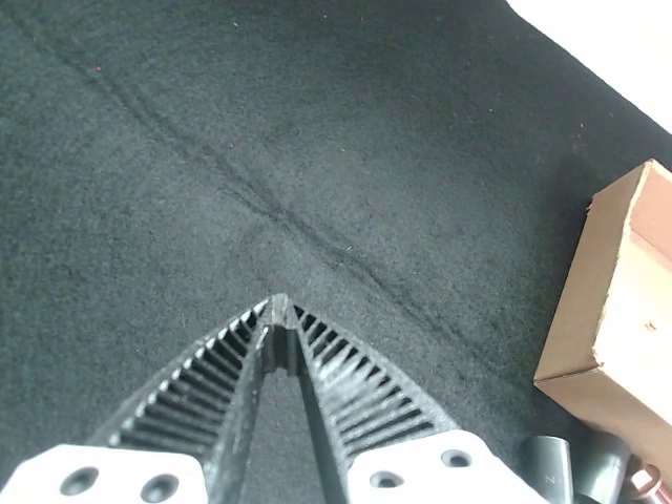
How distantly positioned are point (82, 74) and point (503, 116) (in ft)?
0.788

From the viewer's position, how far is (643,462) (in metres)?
0.205

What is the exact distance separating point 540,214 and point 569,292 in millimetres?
51

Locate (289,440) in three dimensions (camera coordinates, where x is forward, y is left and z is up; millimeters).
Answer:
(166, 13, -67)

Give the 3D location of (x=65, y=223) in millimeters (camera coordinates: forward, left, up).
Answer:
(170, 93, 8)

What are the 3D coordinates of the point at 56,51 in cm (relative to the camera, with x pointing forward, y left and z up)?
(20.1, 11.4, 8.1)

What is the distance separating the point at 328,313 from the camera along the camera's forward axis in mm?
193

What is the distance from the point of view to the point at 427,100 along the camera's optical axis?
284 mm

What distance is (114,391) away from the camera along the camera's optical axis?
15.2 cm

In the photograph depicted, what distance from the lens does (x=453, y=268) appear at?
0.758ft

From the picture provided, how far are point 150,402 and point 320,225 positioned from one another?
0.134m

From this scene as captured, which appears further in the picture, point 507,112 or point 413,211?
point 507,112

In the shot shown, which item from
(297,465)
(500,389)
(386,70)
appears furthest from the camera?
(386,70)

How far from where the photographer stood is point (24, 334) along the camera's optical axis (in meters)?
0.150

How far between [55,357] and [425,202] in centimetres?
17.5

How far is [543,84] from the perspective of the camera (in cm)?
34.2

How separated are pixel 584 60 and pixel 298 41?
24.7 centimetres

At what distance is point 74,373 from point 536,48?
14.43 inches

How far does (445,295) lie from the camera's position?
0.727 ft

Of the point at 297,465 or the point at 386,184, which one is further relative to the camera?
the point at 386,184

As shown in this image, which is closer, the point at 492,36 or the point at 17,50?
the point at 17,50

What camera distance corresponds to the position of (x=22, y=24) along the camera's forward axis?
0.201 m

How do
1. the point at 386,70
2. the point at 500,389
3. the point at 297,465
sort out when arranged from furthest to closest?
1. the point at 386,70
2. the point at 500,389
3. the point at 297,465
